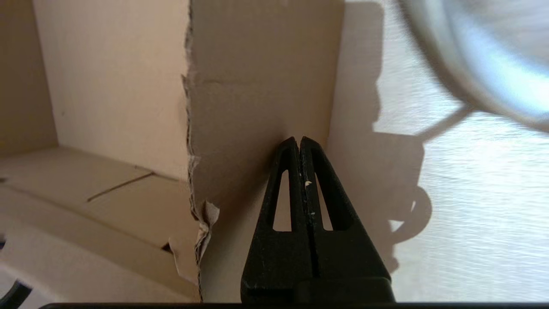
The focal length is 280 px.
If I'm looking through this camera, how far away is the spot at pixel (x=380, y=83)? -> 168 mm
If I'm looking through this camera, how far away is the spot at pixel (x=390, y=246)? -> 192 mm
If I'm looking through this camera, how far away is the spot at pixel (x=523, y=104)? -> 140 mm
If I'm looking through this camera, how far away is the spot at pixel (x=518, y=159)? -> 148 mm
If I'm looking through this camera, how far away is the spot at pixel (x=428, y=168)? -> 169 mm
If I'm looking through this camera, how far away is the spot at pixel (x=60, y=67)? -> 288 mm
